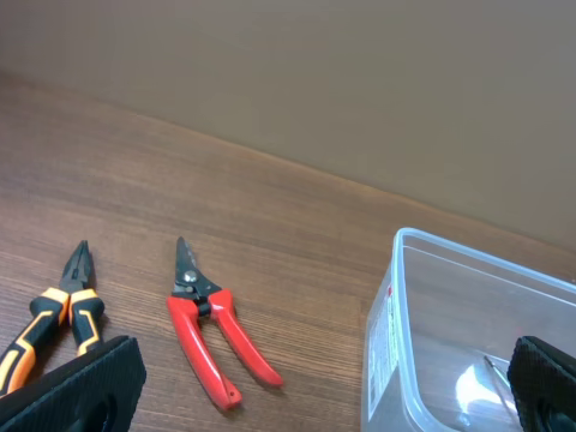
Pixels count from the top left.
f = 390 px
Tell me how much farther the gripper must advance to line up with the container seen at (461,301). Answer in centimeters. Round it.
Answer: Around 21 centimeters to go.
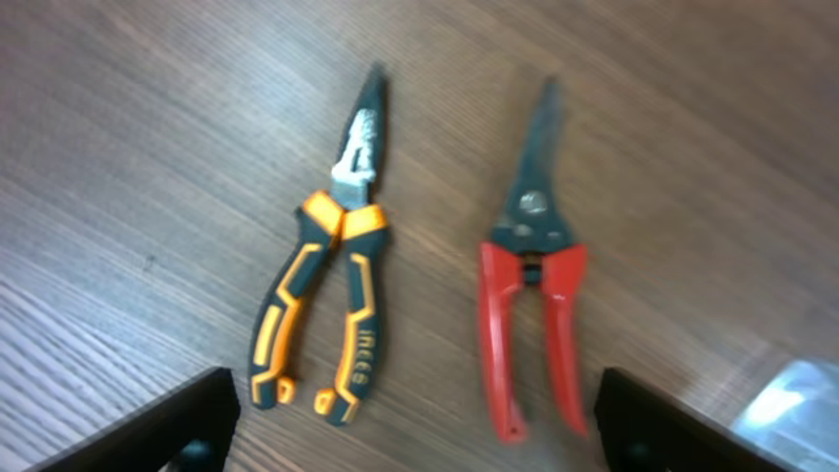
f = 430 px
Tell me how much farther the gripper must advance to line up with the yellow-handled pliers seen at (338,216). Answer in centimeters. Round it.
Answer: Around 10 centimeters to go.
